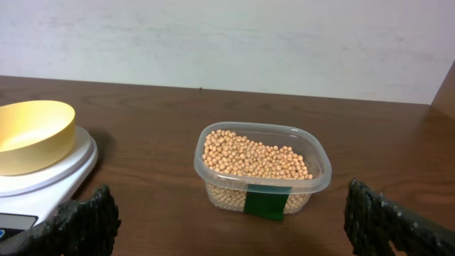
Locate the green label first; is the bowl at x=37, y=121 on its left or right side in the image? left
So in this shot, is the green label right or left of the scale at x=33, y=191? right
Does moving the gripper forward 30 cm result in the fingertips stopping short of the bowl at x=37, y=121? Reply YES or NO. NO
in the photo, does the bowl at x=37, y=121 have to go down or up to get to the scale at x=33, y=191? down
